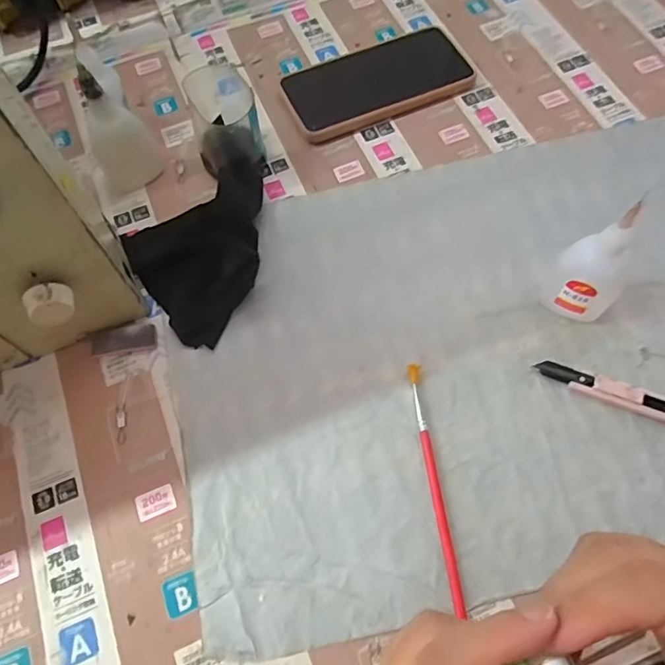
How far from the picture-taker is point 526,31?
0.481 meters

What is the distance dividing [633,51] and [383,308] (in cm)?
34.2

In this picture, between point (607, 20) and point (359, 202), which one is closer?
point (359, 202)

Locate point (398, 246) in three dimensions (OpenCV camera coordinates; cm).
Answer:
(4.9, -6.4, 38.8)

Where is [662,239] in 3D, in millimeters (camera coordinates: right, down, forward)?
(243, -69, 384)

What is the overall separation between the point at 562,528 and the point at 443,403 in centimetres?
9.8

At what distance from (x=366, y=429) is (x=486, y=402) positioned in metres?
0.081

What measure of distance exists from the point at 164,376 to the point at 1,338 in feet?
0.332

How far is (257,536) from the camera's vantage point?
1.014ft

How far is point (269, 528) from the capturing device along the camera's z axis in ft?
1.019

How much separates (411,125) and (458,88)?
2.25 inches

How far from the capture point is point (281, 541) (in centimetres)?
30.7

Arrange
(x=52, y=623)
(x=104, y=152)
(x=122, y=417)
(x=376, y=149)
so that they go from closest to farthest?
(x=52, y=623), (x=122, y=417), (x=104, y=152), (x=376, y=149)

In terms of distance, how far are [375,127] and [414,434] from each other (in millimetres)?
264

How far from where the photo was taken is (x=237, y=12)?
508 millimetres

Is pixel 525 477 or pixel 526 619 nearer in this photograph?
pixel 526 619

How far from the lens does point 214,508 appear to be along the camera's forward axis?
0.316 metres

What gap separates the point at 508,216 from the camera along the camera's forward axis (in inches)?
15.61

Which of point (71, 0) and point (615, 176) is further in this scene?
point (71, 0)

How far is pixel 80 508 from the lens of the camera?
12.62 inches

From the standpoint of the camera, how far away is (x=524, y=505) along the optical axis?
1.022 feet

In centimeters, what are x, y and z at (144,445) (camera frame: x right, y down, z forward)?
(-12.1, 7.3, 33.5)

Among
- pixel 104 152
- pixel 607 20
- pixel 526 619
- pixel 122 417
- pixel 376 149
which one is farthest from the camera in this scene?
pixel 607 20
